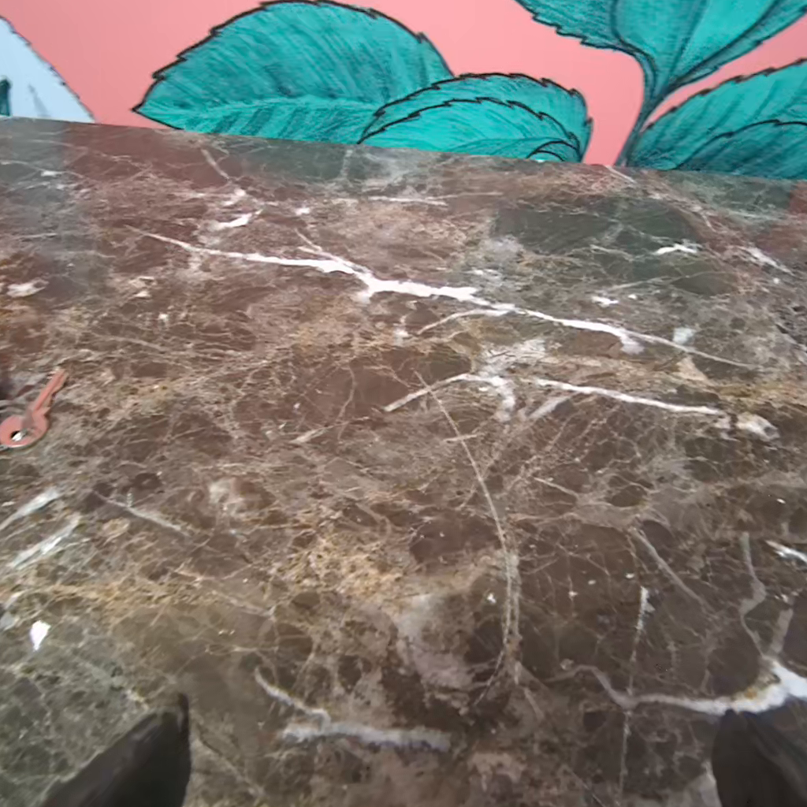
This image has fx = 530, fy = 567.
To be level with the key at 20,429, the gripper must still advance 5 inches.
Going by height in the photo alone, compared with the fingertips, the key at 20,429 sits higher.
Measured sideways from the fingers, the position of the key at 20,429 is 7 inches left.
